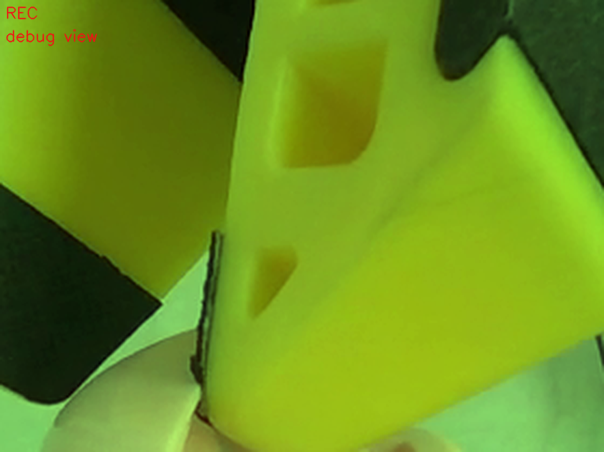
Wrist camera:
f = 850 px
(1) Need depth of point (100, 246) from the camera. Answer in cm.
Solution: The camera is 11.2 cm from point (100, 246).
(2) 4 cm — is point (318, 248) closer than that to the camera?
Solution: no
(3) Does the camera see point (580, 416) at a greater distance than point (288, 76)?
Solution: yes
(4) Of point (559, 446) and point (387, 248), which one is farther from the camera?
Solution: Probably point (559, 446).
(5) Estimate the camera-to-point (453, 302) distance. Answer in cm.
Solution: 6.6 cm.
